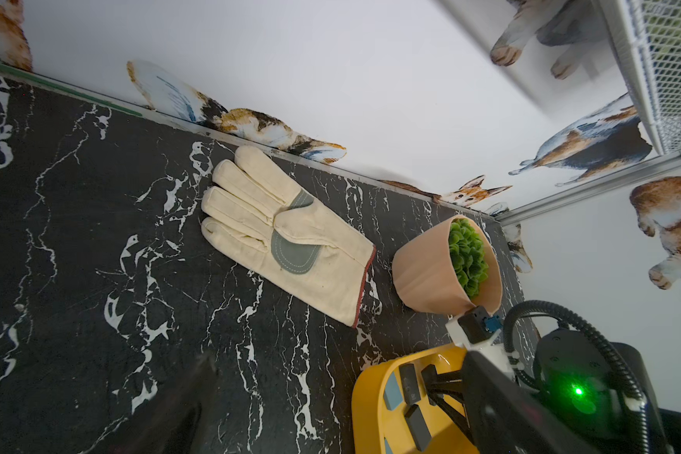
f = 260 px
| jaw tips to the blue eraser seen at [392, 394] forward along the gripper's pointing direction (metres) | 0.149 |
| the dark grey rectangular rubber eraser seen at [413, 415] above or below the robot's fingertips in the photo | below |
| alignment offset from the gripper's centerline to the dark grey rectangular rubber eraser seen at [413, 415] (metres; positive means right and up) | 0.098, -0.296 |
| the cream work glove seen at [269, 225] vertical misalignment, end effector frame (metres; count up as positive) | -0.065 |
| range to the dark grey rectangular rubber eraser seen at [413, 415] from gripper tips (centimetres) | 34.2 |
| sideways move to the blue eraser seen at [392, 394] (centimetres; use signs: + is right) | 6.8 |
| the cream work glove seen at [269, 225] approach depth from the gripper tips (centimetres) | 22.4 |
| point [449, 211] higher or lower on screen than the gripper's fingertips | higher |
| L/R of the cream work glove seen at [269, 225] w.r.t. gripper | left |
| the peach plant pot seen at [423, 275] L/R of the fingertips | right |
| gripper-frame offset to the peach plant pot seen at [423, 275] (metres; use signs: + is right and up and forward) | 0.117, -0.147, 0.235 |
